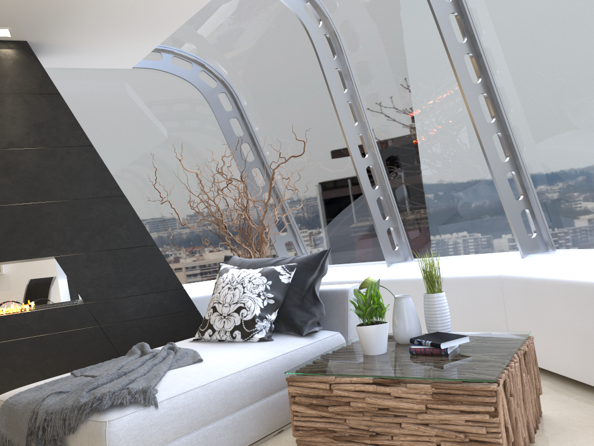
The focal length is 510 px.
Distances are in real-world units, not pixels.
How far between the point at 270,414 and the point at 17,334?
2.32 m

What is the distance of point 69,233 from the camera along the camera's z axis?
13.5ft

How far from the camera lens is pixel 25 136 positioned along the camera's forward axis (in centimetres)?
406

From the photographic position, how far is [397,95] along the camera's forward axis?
4.27 meters

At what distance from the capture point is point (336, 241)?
540 centimetres

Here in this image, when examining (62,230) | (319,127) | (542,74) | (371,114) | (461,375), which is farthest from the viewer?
(319,127)

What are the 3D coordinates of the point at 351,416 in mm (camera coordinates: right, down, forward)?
(240, 843, 2249)

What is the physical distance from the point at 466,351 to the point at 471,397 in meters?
0.46

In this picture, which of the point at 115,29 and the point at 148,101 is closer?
the point at 115,29

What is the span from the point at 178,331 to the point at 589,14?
3.65m

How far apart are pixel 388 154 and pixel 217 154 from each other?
1.98 m

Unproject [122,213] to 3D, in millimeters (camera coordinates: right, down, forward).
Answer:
(-1451, -80, 4283)

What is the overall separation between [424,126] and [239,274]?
1969 mm

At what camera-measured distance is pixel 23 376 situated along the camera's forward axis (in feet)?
12.9

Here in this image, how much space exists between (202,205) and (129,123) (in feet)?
3.68

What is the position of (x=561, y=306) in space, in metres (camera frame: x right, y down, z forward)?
(1.53, 0.48, 2.96)

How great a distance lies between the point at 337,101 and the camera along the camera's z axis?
14.5ft

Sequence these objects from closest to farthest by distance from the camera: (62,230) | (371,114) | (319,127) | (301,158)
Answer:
(62,230)
(371,114)
(319,127)
(301,158)

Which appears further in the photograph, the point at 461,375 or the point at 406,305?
the point at 406,305

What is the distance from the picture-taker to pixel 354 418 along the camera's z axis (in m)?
2.24

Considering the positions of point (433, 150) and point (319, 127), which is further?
point (319, 127)

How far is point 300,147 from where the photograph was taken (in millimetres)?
5259

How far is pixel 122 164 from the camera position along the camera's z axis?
521 cm
